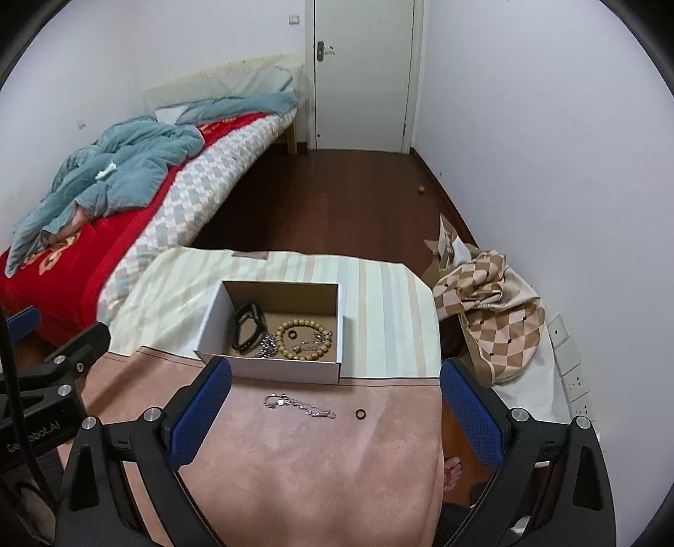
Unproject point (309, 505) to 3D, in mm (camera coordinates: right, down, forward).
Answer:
(-29, 255, 220)

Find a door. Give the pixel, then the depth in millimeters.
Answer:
(362, 76), 1611 millimeters

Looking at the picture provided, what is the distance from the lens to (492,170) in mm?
916

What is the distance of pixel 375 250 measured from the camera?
1.214 metres

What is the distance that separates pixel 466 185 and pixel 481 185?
159 mm

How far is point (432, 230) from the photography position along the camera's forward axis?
1.336 meters

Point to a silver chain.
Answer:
(299, 406)

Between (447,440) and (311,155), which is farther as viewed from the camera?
(311,155)

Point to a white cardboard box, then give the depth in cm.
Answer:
(270, 370), 30.2 cm

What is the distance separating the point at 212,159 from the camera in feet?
2.674

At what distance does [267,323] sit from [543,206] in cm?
88.8

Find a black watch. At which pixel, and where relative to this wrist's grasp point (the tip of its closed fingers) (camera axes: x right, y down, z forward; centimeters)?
(247, 328), offset (-13.8, 3.0, 25.5)

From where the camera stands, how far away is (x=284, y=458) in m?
0.261

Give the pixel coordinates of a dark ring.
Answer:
(360, 415)

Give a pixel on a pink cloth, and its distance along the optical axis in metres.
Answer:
[320,471], 0.251 metres

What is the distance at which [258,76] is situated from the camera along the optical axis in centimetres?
149.8

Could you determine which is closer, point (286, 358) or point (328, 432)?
point (328, 432)

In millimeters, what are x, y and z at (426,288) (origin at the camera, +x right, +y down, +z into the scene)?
(157, 3, 425)

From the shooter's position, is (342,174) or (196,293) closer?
(196,293)

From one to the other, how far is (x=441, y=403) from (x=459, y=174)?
53.62 inches

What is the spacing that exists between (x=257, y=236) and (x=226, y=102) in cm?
124.8

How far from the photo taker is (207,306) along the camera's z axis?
0.393 meters

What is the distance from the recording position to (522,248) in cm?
76.7
